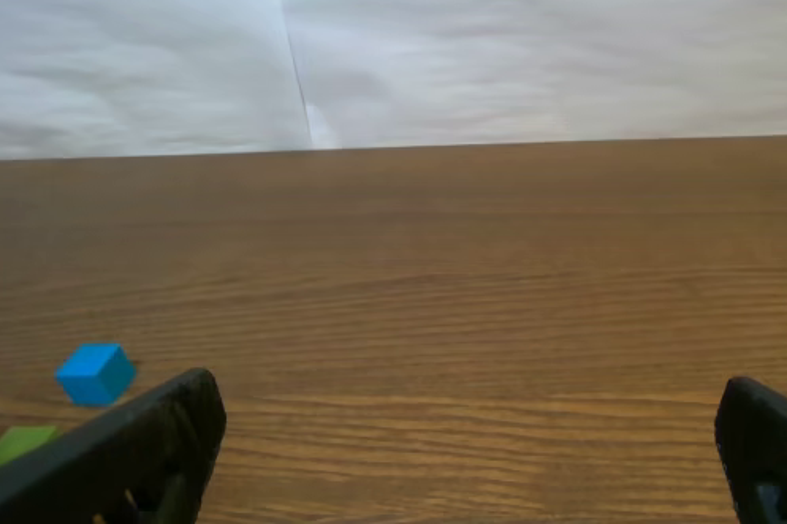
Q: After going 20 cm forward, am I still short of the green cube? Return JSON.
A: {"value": false}
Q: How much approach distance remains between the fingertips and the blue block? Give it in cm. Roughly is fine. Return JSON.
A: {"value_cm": 16}
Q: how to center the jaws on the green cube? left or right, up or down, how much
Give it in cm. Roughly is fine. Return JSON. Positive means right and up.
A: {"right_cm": -23, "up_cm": -14}
